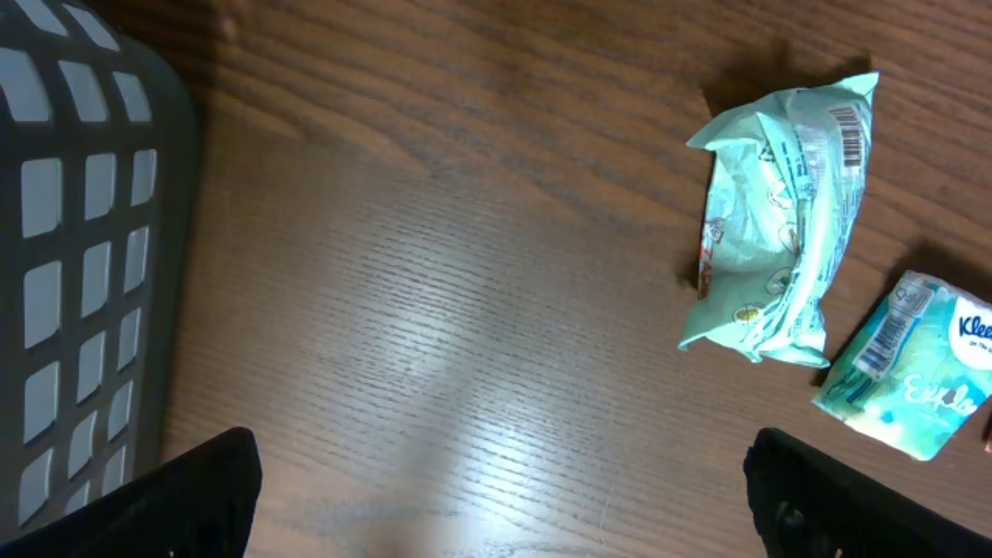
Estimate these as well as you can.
Operator: Sideways adjustment for the grey slatted basket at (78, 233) (cm)?
Robot: 13.5 centimetres to the left
Operator: Right or left: which way to slide the gripper toward the small tissue pack?
Robot: right
Operator: Is the teal packet at a distance of less than 6 centimetres from the tips of the gripper fingers?
Robot: no
Operator: How much do I need to move up or down, in my own frame, to center the gripper on the grey slatted basket (cm)?
Robot: 1.5 centimetres up
Operator: Moving forward 20 centimetres along where it's aimed, does the hand stay short of the grey slatted basket?
Robot: no
